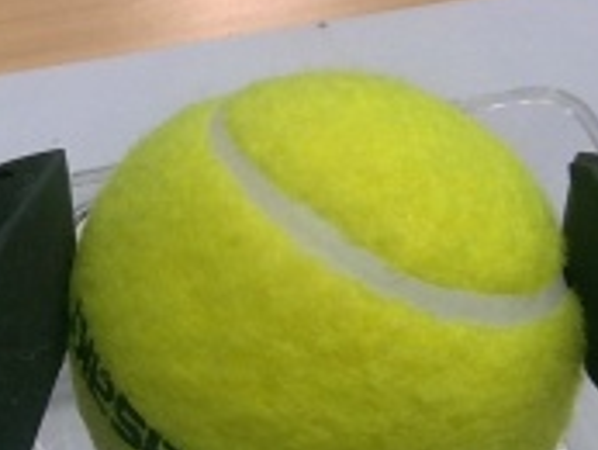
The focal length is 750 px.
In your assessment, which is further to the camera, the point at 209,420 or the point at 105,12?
the point at 105,12

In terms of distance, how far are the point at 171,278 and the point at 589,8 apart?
28.2 cm

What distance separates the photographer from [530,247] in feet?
0.30

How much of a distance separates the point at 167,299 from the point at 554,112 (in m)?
0.23

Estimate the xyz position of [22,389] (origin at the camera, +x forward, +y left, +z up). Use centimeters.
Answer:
(8.7, 3.3, -2.0)

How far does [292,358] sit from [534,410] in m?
0.03

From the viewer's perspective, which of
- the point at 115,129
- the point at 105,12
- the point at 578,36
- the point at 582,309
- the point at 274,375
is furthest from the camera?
the point at 105,12

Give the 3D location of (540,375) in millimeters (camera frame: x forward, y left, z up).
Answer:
(87, -28, -17)

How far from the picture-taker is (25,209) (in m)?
0.09

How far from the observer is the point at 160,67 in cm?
28.1

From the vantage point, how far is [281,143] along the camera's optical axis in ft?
0.28

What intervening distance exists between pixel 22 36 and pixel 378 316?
0.28 metres

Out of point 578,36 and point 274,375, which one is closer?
point 274,375

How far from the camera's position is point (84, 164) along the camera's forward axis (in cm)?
25.5

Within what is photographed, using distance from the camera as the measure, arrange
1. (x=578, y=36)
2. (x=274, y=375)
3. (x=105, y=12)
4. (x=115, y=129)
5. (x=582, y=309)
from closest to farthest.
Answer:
(x=274, y=375), (x=582, y=309), (x=115, y=129), (x=578, y=36), (x=105, y=12)

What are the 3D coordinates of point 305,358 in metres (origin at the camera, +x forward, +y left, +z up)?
(0.076, -0.001, -0.014)

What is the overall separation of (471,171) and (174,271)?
0.122 feet

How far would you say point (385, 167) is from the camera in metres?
0.09

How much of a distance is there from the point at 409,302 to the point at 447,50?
232 millimetres

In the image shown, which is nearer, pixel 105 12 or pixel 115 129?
pixel 115 129

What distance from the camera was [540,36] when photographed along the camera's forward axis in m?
0.30

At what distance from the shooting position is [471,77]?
28.7 cm

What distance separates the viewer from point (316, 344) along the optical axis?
0.250 feet
